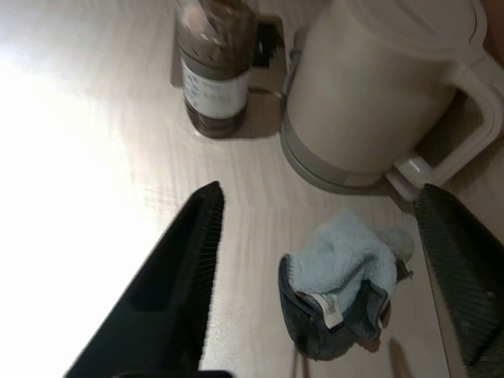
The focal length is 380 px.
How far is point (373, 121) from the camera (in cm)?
30.1
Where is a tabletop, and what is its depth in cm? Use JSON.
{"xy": [246, 192], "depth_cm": 38.8}
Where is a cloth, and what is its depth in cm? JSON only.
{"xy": [339, 273], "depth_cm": 29.0}
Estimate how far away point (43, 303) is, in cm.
31.5
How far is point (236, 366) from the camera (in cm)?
32.4
